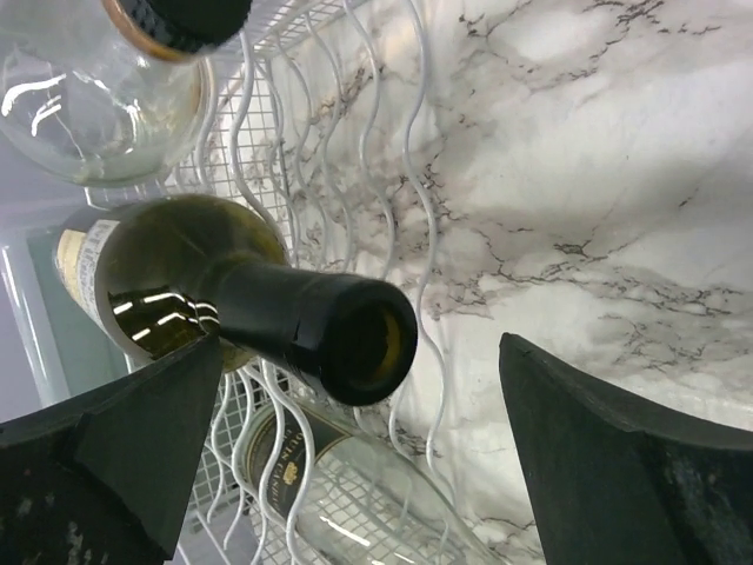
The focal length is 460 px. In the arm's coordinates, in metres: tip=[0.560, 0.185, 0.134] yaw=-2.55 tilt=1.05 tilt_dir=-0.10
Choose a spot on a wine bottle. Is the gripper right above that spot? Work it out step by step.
Wine bottle: at (168, 271)
Going straight down, the gripper lands at: (560, 284)
Offset right in the picture: about -0.051 m
Offset up in the picture: about 0.022 m
Picture right, in the arm's axes = (cos(yaw), sin(yaw)) = (cos(-2.55), sin(-2.55)) = (-0.830, -0.558)
Picture up, in the arm's axes = (-sin(yaw), cos(yaw)) = (0.558, -0.830)
Move = offset right * picture right + offset up * picture up = -0.051 * (-0.830, -0.558) + 0.022 * (0.558, -0.830) = (0.055, 0.010) m
New position = tip + move = (0.560, 0.185) + (0.055, 0.010) = (0.615, 0.195) m
Distance to move = sqrt(0.055^2 + 0.010^2) = 0.056 m
Lined up (within 0.02 m)? 0.056 >= 0.02, so no
